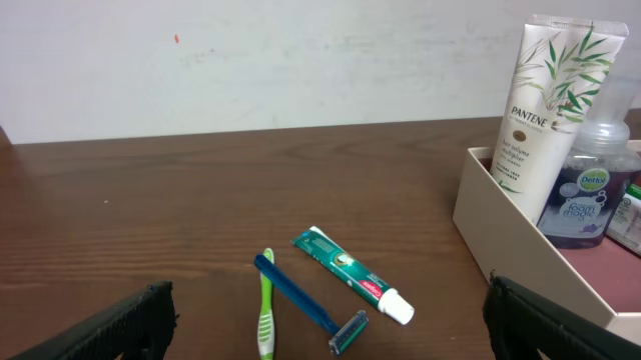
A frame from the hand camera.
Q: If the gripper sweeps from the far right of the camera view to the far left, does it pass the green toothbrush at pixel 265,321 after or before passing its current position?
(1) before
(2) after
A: (2)
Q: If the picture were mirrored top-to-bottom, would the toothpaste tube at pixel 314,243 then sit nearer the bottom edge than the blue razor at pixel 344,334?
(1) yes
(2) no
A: (1)
